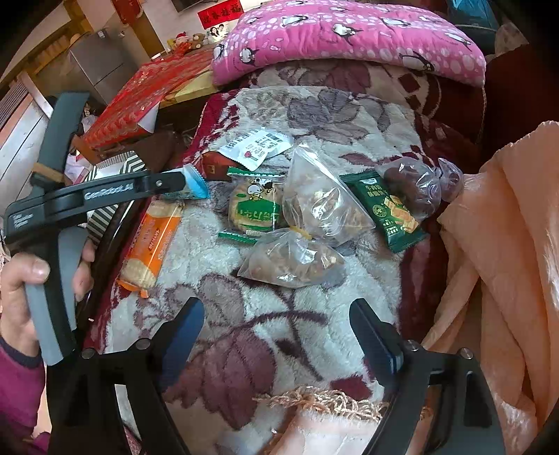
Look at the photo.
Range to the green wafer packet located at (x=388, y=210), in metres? ~0.179 metres.
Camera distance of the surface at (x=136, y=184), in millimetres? ~127 millimetres.
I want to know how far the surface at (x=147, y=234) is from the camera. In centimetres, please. ~21.7 centimetres.
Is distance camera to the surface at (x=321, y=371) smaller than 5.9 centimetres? No.
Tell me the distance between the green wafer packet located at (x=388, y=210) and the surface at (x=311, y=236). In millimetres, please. ~85 millimetres.
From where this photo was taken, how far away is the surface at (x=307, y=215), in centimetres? ~15.5 centimetres.
